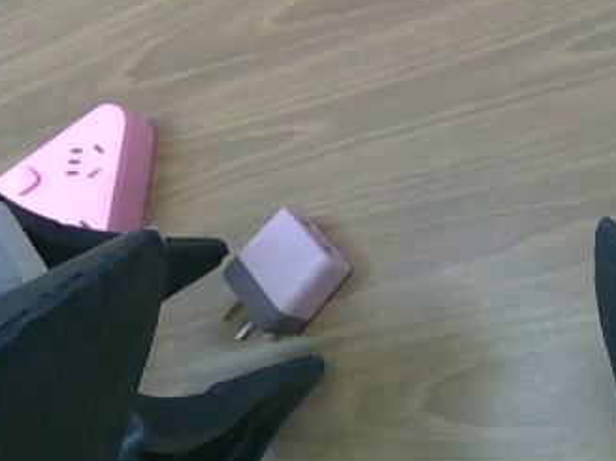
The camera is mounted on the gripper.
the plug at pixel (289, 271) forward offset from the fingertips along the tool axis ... 8.8 cm
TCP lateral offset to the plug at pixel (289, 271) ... Left by 4.5 cm
